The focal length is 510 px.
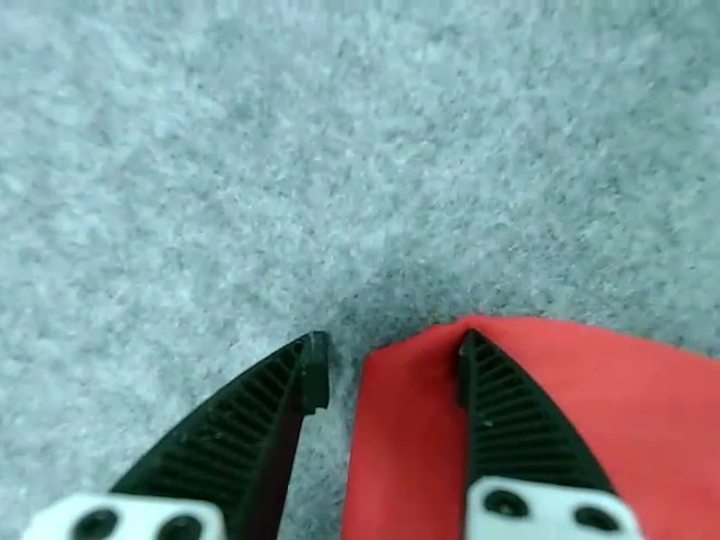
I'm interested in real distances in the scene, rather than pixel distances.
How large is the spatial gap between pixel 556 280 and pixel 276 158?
73mm

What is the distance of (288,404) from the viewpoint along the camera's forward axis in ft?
0.340

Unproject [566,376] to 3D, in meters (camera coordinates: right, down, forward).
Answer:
(0.052, 0.027, 0.122)

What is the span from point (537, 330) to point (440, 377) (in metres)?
0.026

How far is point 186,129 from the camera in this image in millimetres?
105

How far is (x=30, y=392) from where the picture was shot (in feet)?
0.401

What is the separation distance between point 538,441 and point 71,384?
104 millimetres

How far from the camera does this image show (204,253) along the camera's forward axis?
0.114m

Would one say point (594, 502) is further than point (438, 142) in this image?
No

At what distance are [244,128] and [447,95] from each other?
0.140ft

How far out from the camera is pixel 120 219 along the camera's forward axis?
0.362ft

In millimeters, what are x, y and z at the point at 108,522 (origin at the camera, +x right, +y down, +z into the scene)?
(-34, 37, 73)

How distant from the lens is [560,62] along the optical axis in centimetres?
10.7

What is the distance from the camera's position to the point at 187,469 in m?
0.085

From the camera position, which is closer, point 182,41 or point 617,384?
point 182,41

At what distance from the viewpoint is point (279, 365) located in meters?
0.112

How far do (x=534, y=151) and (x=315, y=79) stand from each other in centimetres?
5.0

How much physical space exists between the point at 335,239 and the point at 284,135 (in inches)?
0.99

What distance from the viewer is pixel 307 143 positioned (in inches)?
4.24

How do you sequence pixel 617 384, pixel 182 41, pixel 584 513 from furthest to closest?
pixel 617 384
pixel 182 41
pixel 584 513

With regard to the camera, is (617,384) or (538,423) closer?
(538,423)

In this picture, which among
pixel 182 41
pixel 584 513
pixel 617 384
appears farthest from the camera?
pixel 617 384

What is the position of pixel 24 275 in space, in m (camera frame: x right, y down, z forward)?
(-0.071, 0.003, 0.113)
